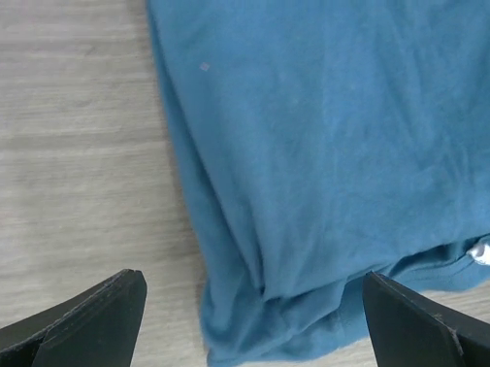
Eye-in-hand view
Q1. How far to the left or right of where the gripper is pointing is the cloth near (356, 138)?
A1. Right: 5.3 centimetres.

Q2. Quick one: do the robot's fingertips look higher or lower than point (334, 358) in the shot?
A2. Higher.

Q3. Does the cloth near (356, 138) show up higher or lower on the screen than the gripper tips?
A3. Higher.

